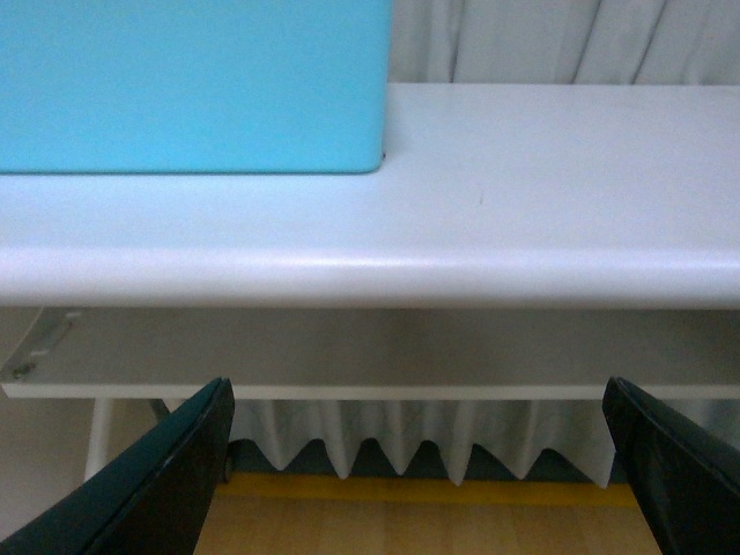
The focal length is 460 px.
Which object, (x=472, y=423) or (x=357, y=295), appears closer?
(x=357, y=295)

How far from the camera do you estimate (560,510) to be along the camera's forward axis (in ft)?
2.789

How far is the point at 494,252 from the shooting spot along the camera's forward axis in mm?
220

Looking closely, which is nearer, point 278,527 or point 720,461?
point 720,461

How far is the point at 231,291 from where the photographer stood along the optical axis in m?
0.211

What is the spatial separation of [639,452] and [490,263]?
13.4cm

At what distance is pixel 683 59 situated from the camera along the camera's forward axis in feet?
1.872

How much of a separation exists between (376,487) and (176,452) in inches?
34.99

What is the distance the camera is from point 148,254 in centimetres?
21.3

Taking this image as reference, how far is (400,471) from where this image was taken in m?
0.878

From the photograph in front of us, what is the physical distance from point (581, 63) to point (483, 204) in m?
0.408

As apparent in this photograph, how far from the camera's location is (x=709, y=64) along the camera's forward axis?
1.884 ft

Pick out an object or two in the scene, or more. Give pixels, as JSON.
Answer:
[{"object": "turquoise box", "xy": [191, 81]}]

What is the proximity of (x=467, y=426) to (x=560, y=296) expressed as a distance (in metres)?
0.671

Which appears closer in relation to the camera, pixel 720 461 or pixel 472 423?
pixel 720 461

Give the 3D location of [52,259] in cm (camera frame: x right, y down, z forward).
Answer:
(-14.5, -1.1, 20.9)

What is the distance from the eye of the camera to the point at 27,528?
6.1 centimetres

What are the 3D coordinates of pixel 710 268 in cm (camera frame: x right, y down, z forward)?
(15.9, -0.7, 21.4)
